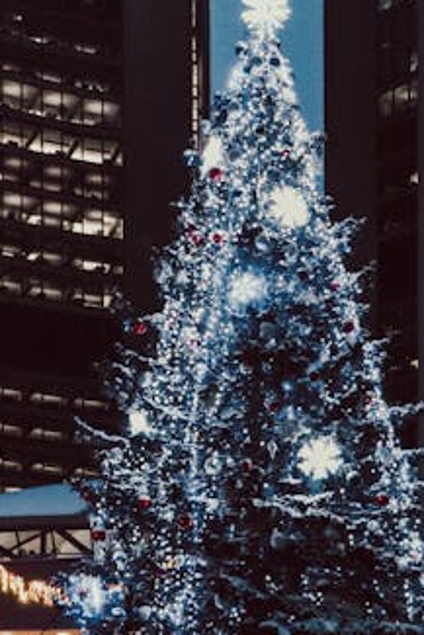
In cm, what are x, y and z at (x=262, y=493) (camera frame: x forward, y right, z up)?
(2744, 73, -254)

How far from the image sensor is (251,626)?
1070 inches

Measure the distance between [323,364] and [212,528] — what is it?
2.88 m

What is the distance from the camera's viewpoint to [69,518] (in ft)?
220

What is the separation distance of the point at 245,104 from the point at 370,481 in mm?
5993

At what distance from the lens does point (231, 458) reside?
2761cm

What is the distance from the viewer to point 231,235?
92.4ft

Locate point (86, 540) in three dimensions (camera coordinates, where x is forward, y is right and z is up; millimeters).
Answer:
(74423, -4878, -8690)

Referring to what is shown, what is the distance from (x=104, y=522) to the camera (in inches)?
1156

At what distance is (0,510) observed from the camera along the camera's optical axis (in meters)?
68.7

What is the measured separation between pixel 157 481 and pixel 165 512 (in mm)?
530

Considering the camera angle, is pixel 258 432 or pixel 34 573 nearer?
pixel 258 432

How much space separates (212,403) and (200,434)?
0.49 m

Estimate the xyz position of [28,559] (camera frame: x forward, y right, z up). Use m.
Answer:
(50.62, -4.87, -6.42)

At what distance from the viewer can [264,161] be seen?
2843 cm

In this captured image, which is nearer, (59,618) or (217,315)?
(217,315)

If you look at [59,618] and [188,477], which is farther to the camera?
[59,618]

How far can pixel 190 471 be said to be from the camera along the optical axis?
1102 inches

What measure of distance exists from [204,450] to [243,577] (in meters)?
1.94

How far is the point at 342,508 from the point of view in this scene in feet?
89.7

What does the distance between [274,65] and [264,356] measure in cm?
453
